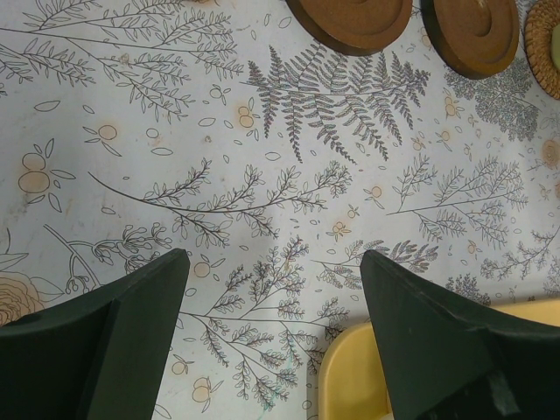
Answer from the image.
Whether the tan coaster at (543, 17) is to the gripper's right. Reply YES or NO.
YES.

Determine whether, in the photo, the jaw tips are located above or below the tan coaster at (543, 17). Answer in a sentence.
The jaw tips appear below the tan coaster at (543, 17) in the photo.

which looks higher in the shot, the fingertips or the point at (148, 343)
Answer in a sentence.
The fingertips are higher in the shot.

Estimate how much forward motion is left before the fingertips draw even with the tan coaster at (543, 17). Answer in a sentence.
Along the tool axis, the tan coaster at (543, 17) sits beyond the tool tip by 0.293 metres.

